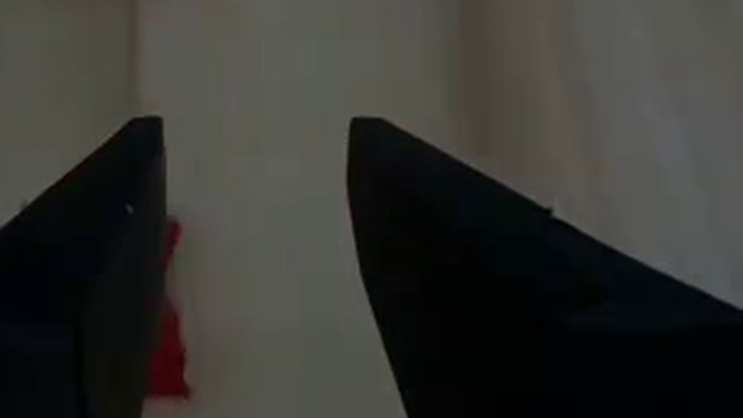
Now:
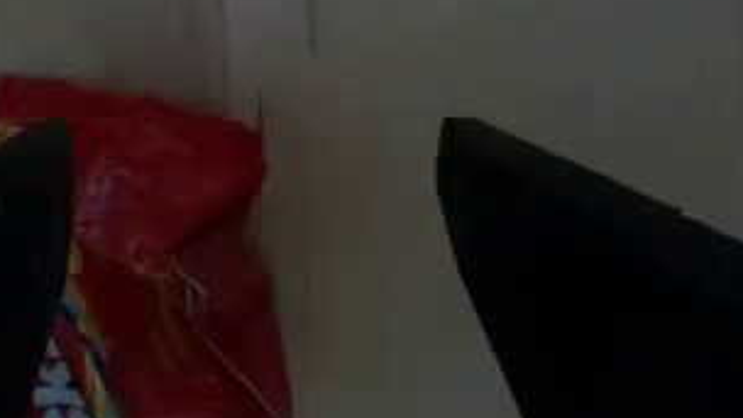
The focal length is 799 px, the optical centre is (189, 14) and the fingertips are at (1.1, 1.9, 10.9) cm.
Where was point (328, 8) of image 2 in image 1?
[211, 177]
